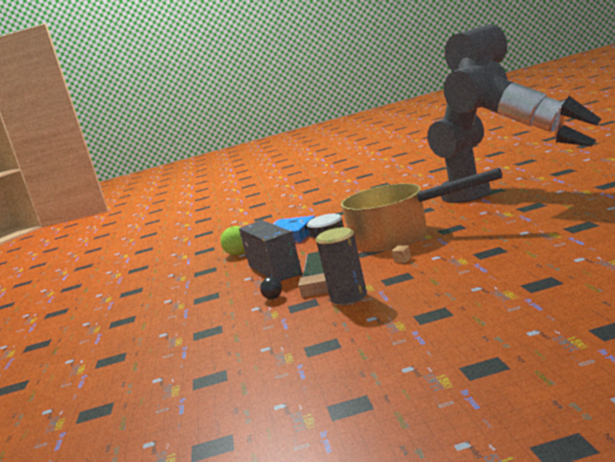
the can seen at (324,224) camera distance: 4.8 feet.
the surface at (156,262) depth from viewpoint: 5.3 feet.
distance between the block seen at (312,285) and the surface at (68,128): 5.3 feet.
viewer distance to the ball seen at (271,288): 3.8 feet.
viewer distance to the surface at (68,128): 7.8 feet.
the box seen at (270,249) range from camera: 4.1 feet.
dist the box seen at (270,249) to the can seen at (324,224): 0.8 feet.
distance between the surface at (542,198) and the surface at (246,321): 2.3 feet.
